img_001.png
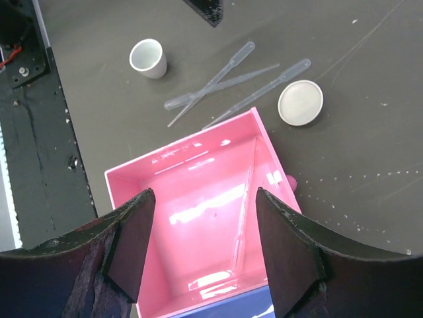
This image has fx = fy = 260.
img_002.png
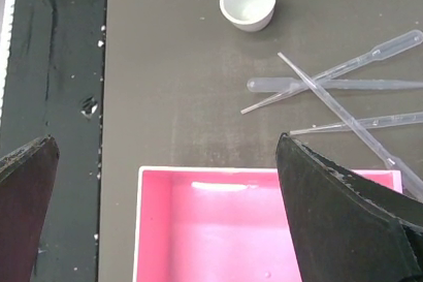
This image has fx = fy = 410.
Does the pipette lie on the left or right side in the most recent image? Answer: right
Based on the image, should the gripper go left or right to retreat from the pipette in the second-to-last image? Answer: left
